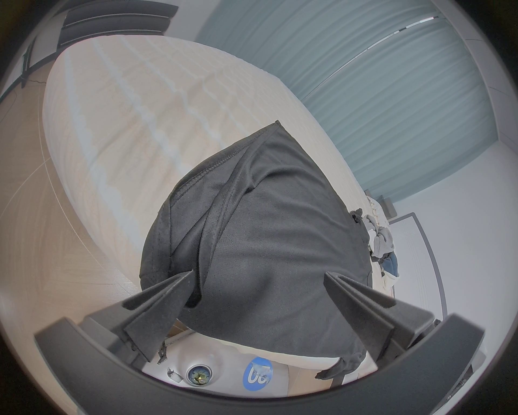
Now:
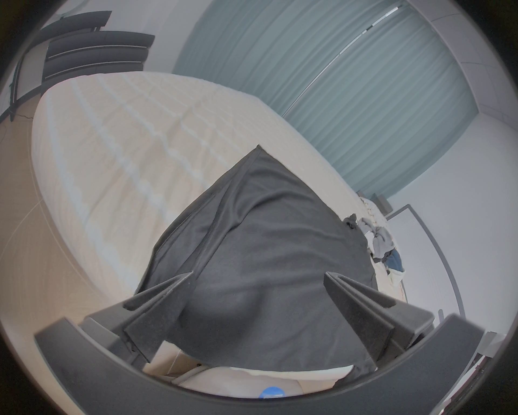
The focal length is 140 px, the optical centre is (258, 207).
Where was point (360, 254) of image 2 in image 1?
[361, 248]
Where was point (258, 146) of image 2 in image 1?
[277, 121]
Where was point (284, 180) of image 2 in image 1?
[299, 159]
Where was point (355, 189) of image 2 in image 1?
[363, 187]
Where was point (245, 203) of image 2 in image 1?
[260, 171]
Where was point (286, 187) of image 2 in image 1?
[300, 165]
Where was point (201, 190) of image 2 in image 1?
[218, 149]
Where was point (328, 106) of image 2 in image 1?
[350, 99]
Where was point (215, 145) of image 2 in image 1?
[235, 112]
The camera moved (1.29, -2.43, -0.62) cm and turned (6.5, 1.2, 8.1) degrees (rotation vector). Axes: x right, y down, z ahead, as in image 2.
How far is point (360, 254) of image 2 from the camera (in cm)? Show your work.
Match in image 1: (361, 248)
Lens distortion: too large to triangulate
Depth by eye ≈ 39.9 cm
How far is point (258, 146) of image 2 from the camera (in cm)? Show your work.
Match in image 1: (277, 121)
Lens distortion: too large to triangulate
Depth by eye ≈ 38.3 cm
